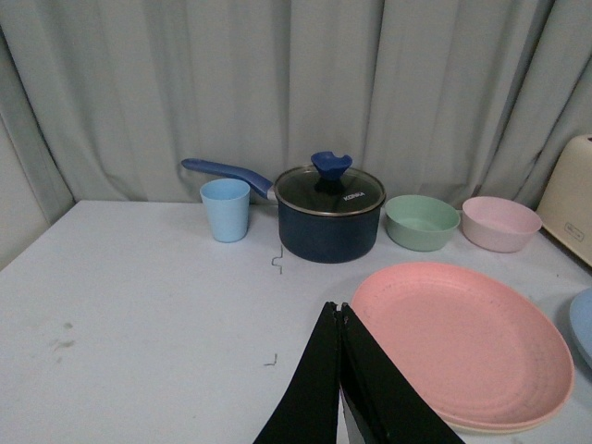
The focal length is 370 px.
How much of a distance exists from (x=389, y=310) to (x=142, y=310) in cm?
31.1

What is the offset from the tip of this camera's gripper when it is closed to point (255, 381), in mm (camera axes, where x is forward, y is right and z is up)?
(279, -51, -138)

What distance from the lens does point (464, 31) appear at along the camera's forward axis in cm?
50.5

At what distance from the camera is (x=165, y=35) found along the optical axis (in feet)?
1.707

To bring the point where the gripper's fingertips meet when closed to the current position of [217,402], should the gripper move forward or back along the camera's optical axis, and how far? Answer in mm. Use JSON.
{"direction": "forward", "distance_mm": 259}

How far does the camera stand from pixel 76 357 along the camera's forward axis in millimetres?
406

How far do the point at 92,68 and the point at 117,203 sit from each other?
9.67 inches

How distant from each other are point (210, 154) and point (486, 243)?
0.473 meters

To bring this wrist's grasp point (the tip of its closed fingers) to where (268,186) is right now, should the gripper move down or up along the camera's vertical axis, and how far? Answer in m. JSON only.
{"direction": "up", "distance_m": 0.088}

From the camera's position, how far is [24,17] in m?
0.495

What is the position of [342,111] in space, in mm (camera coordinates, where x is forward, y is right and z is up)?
(573, 73, 180)

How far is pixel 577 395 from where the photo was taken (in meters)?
0.373

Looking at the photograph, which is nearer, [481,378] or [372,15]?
[481,378]

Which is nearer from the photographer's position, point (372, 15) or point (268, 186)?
point (372, 15)

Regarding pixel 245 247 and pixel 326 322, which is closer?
pixel 326 322

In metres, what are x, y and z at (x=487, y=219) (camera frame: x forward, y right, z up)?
(0.646, 0.338, 0.014)

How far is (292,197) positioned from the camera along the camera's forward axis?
0.533 m

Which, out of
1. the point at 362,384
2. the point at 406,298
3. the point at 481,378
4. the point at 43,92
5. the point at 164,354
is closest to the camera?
the point at 362,384

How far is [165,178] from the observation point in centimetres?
65.6

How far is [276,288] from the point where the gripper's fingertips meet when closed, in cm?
41.1

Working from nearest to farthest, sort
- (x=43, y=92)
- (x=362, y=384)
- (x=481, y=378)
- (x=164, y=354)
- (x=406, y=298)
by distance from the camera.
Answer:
(x=362, y=384) → (x=481, y=378) → (x=164, y=354) → (x=406, y=298) → (x=43, y=92)

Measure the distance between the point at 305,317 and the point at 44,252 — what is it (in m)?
0.422

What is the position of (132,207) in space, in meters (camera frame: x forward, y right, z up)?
(0.685, -0.304, 0.037)

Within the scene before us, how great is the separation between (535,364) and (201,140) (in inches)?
21.45

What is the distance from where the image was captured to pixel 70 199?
0.685m

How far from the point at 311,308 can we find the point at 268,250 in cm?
14.1

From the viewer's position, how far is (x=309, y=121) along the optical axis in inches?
23.01
